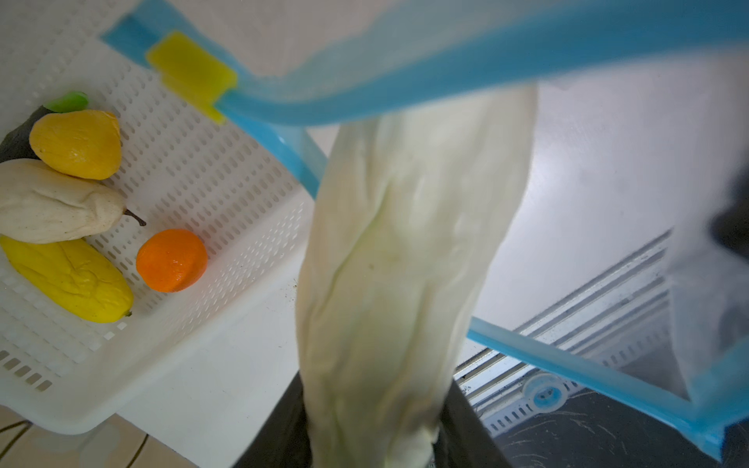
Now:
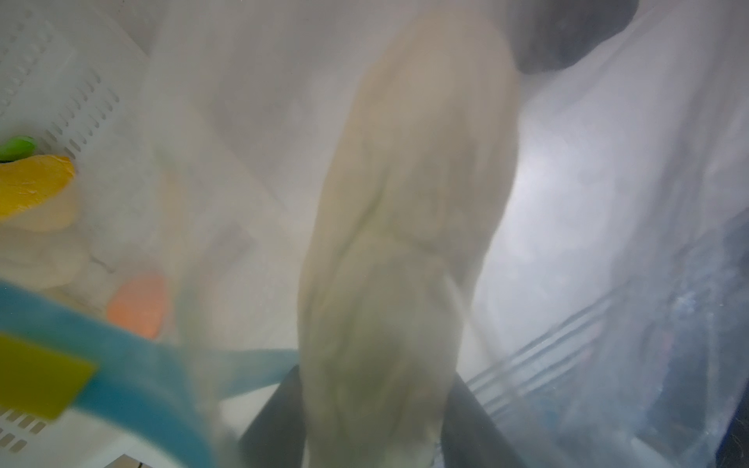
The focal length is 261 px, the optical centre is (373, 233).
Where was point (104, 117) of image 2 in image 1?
[152, 76]
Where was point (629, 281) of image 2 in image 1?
[631, 253]
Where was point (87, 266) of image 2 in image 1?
[121, 219]
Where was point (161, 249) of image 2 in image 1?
[191, 205]
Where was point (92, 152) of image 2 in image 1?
[138, 109]
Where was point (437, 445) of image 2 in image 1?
moved
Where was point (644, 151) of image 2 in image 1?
[643, 123]
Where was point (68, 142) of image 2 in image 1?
[117, 99]
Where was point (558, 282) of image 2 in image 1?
[563, 251]
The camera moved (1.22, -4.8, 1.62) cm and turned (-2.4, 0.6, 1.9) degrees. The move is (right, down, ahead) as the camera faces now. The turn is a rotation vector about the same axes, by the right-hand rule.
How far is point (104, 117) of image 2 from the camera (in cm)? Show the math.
Match in image 1: (152, 76)
Lens distortion: small, but non-square pixels can throw off triangulation
Depth ≈ 21.4 cm
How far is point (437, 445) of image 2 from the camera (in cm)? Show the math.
Match in image 1: it moved, so can't triangulate
Depth ≈ 11.0 cm
